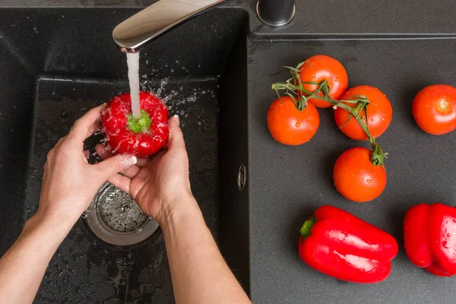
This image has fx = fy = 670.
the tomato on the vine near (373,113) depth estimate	0.81 metres
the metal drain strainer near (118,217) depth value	1.00 metres
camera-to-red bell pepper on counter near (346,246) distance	0.79 metres
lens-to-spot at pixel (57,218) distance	0.81 metres
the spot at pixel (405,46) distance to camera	0.91 metres
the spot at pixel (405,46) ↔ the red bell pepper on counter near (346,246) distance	0.30 metres
